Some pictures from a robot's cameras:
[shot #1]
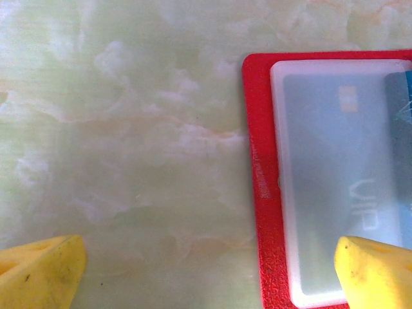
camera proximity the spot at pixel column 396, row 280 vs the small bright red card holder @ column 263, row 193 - The spot at pixel column 396, row 280.
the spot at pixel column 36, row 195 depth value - 95 millimetres.
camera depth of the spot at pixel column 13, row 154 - 95 millimetres.
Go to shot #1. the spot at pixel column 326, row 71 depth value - 107 millimetres.
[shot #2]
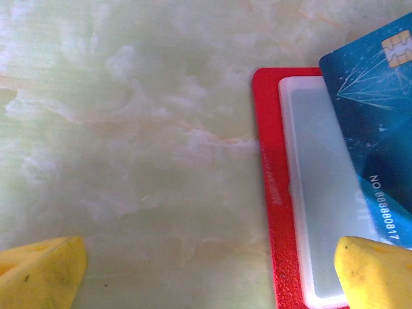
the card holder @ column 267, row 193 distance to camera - 104 millimetres.
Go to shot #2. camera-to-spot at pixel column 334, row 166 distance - 109 millimetres.
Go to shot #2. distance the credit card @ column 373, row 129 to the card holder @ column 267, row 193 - 50 millimetres.
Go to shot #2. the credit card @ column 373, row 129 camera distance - 101 millimetres.
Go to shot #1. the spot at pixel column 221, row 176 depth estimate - 103 millimetres.
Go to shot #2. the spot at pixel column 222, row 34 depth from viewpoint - 113 millimetres.
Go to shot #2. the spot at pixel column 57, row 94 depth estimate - 99 millimetres.
